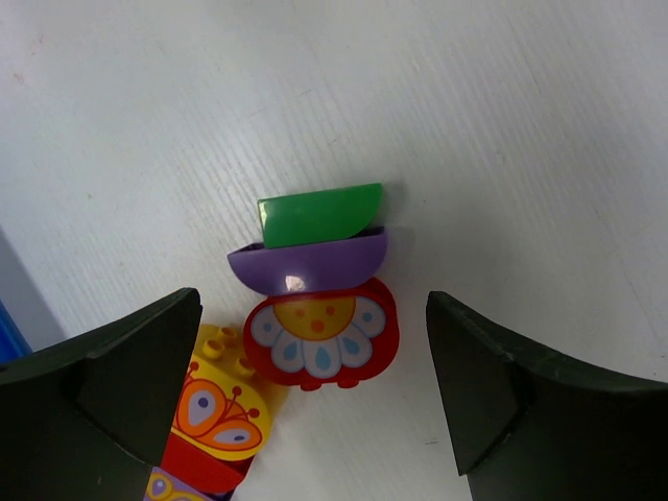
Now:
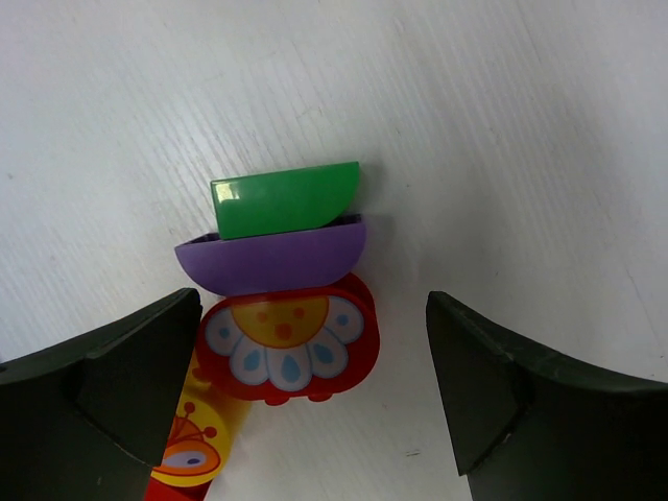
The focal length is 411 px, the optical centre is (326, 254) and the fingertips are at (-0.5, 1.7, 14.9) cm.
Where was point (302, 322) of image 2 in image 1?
[333, 319]
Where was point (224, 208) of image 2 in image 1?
[268, 222]
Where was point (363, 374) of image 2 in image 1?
[385, 364]
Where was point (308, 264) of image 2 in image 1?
[338, 269]
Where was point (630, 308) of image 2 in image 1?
[631, 311]
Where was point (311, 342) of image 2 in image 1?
[340, 336]
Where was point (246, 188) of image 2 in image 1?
[286, 206]
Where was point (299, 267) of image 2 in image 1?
[330, 272]
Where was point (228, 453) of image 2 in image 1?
[268, 431]
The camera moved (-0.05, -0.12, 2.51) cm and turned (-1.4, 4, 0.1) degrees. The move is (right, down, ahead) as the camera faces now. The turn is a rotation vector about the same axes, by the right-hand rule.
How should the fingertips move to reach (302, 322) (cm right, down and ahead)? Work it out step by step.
In image 1: (333, 319)
Lens distortion: small
Corrected for the turn = (333, 319) rotated by (1.4, -4, -0.1) degrees = (304, 309)
Disparity in y = 309 - 322 = -13 px
Pixels from centre = 309 - 254 = 55 px
Depth = (focal length × move down - pixels from centre × move ahead) / disparity = (411 × (-0.12) - 55 × 2.51) / (-13) = (-49.32 - 138.05) / (-13) = -187.37 / (-13) = 14.4 cm
Right of the camera = (x - centre x) × depth / focal length = (302 - 326) × 14.4 / 411 = -0.8 cm
Down from the camera = (y - centre y) × depth / focal length = (322 - 254) × 14.4 / 411 = 2.4 cm
From the fingertips = (right, down, depth) - fingertips = (-0.8, 2.4, 14.4) - (-0.5, 1.7, 14.9) = (-0.3, 0.7, -0.5) cm
Would the fingertips close on that exact spot? yes
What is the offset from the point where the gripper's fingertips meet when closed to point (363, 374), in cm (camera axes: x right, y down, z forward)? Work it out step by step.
In image 1: (385, 364)
Lens distortion: small
Corrected for the turn = (385, 364) rotated by (1.4, -4, -0.1) degrees = (356, 352)
Disparity in y = 352 - 374 = -22 px
Pixels from centre = 352 - 254 = 98 px
Depth = (focal length × move down - pixels from centre × move ahead) / disparity = (411 × (-0.12) - 98 × 2.51) / (-22) = (-49.32 - 245.98) / (-22) = -295.3 / (-22) = 13.4 cm
Right of the camera = (x - centre x) × depth / focal length = (363 - 326) × 13.4 / 411 = 1.2 cm
Down from the camera = (y - centre y) × depth / focal length = (374 - 254) × 13.4 / 411 = 3.9 cm
From the fingertips = (right, down, depth) - fingertips = (1.2, 3.9, 13.4) - (-0.5, 1.7, 14.9) = (1.7, 2.2, -1.5) cm
Would the fingertips close on that exact spot? maybe
